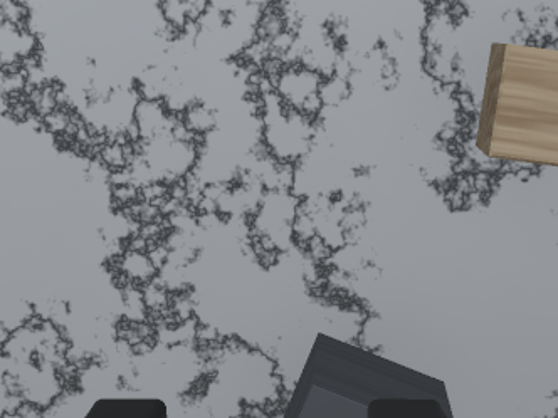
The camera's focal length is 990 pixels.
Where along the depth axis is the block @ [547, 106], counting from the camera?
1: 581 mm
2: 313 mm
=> 2
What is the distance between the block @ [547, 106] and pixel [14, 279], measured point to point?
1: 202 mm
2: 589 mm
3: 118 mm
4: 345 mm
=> 1
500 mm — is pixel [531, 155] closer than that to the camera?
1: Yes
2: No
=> 1
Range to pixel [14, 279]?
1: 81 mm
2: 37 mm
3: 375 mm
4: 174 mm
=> 3
